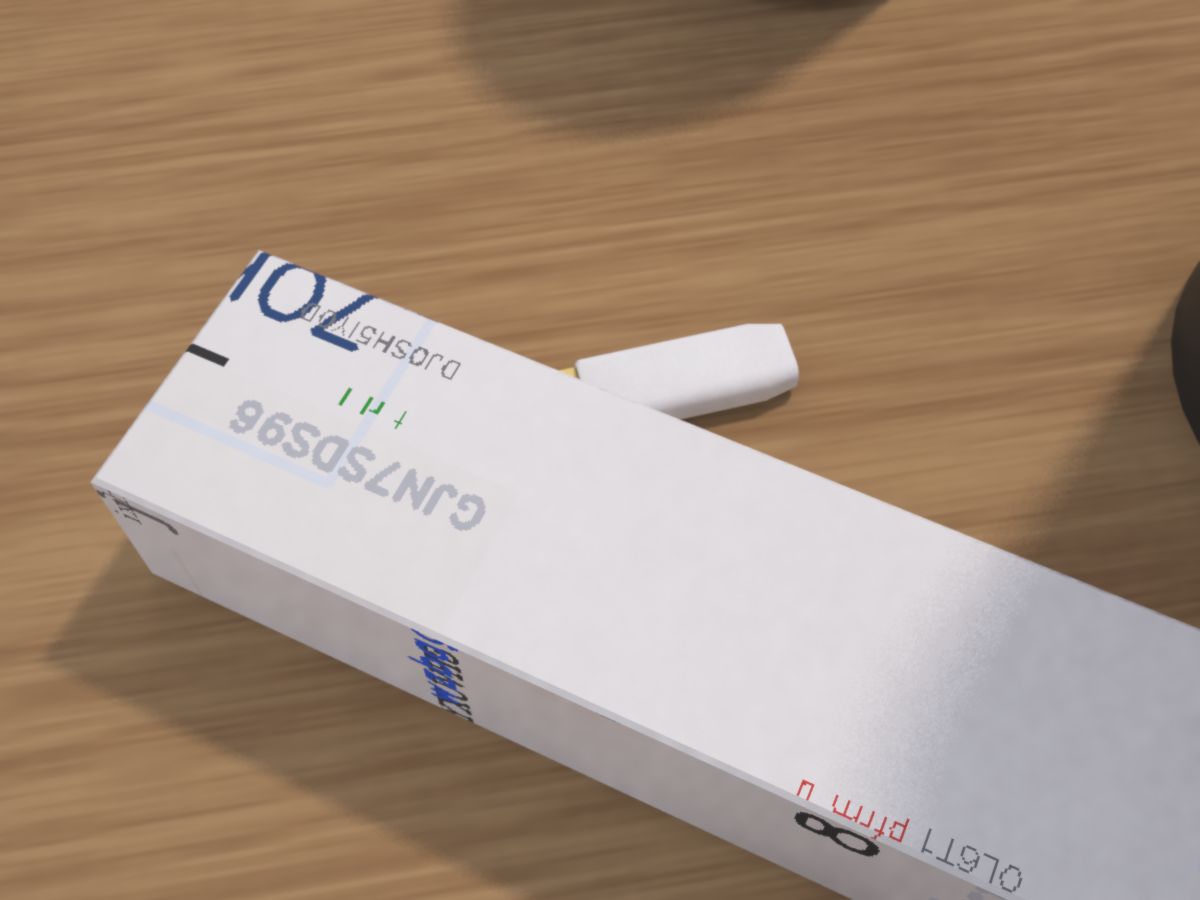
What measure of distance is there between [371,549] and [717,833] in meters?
0.070

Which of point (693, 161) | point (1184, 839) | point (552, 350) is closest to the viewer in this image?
point (1184, 839)

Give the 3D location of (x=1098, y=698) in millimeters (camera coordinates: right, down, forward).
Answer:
(70, 35, 198)

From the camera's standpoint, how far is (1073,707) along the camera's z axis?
19.7 cm

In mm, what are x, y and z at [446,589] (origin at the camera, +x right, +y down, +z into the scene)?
(-22, 20, 206)

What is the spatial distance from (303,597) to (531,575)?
3.6 cm

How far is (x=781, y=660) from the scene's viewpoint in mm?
201

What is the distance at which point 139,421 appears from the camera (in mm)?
219

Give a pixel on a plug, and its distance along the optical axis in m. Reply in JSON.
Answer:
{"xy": [698, 370], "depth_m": 0.256}

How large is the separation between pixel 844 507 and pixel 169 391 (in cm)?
10.6

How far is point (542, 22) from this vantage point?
30.9 centimetres

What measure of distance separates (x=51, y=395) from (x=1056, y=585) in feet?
0.590

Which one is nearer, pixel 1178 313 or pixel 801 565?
pixel 801 565

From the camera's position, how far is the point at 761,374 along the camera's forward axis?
0.838ft

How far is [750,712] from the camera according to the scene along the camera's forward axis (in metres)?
0.197

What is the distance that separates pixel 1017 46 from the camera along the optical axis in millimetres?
305

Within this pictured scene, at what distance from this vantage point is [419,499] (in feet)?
0.698

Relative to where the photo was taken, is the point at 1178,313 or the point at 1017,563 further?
the point at 1178,313
